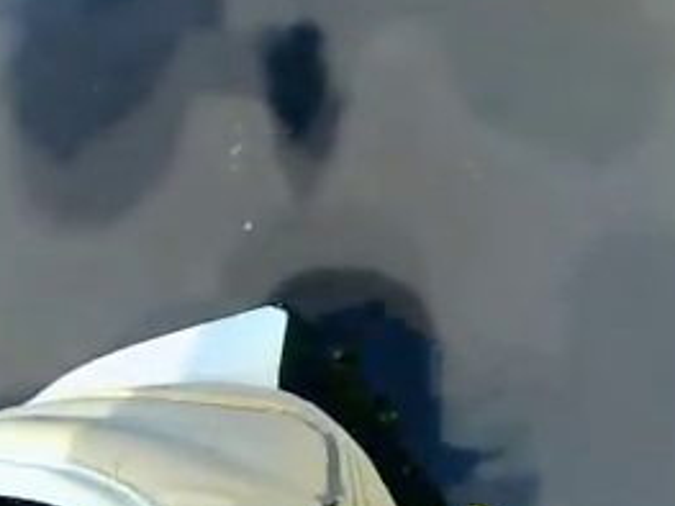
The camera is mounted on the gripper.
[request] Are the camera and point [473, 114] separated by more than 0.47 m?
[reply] Nope.
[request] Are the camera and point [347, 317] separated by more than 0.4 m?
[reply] Nope.
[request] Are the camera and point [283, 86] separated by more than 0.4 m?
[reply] Nope.
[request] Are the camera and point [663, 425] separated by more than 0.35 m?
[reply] Nope.
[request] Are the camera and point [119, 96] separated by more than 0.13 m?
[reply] Yep.
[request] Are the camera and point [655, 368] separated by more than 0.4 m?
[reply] Nope.
